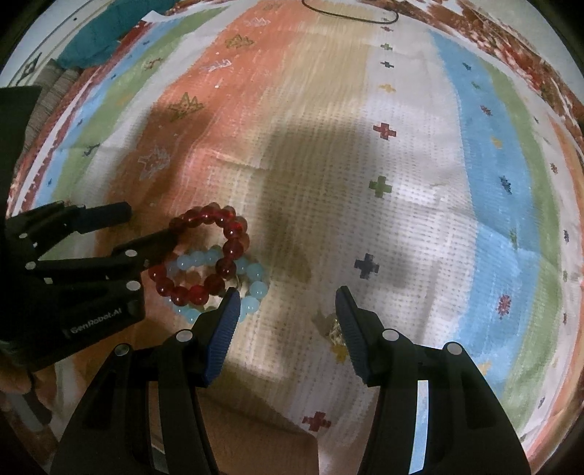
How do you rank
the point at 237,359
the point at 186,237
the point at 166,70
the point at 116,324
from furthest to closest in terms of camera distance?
the point at 166,70 → the point at 186,237 → the point at 237,359 → the point at 116,324

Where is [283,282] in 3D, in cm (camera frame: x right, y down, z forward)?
(-0.5, 2.7, 14.0)

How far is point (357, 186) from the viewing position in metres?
0.15

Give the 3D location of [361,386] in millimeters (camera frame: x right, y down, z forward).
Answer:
(47, 97, 120)

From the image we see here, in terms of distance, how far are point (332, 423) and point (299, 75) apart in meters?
0.30

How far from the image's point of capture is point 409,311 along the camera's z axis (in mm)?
127

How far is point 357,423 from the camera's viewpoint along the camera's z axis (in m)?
0.11

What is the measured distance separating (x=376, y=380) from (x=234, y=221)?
0.13 metres

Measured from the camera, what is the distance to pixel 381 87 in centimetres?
17.1

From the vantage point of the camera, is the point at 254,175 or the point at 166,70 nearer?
the point at 254,175

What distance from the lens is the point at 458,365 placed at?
5.4cm

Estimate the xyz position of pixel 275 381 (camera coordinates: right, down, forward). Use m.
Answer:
(-0.011, 0.093, 0.126)

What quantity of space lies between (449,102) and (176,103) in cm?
29.3

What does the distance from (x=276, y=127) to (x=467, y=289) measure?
195 millimetres

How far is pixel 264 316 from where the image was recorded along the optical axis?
0.14m

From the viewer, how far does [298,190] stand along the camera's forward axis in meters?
0.15

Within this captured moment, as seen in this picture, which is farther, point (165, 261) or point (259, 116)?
point (259, 116)

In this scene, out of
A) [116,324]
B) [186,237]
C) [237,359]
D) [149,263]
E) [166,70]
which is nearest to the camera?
[116,324]

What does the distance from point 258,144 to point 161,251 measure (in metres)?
0.11

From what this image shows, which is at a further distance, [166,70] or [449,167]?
[166,70]

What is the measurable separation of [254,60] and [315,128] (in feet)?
0.42

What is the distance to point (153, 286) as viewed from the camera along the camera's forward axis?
14.2 cm

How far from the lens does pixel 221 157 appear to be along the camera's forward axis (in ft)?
0.53
